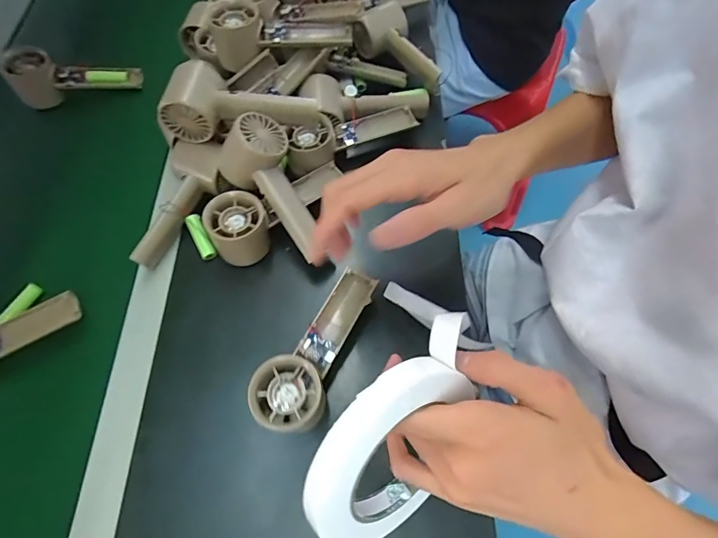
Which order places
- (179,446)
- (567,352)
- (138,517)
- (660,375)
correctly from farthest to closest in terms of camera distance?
(567,352), (179,446), (138,517), (660,375)

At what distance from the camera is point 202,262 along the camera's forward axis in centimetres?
43.9

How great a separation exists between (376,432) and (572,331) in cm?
23.9

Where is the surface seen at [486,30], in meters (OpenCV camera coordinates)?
(0.248, -0.466, 0.802)

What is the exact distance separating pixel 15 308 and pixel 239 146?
11.22 inches

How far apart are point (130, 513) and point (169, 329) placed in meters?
0.158

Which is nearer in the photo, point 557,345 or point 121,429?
point 121,429

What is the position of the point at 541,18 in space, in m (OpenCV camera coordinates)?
(0.348, -0.479, 0.785)

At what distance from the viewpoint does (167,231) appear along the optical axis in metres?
0.423

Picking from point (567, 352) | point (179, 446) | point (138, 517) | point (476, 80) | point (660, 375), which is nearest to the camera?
point (660, 375)

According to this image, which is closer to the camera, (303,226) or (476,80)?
(303,226)

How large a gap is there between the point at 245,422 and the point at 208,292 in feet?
0.448

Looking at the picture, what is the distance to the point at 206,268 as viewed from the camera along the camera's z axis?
43.7 cm

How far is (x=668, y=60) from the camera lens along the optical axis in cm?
27.1

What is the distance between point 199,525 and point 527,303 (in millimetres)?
413

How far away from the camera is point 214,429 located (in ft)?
1.282

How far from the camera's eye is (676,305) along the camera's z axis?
0.277m

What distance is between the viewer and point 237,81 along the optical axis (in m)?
0.466

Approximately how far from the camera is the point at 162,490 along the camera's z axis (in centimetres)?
35.2

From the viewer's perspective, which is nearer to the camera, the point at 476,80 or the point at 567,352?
the point at 567,352

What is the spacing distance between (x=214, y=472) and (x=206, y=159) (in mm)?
308

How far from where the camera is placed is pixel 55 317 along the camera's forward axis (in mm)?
392

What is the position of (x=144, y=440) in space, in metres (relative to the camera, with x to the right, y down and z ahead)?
(-0.191, 0.153, 0.366)
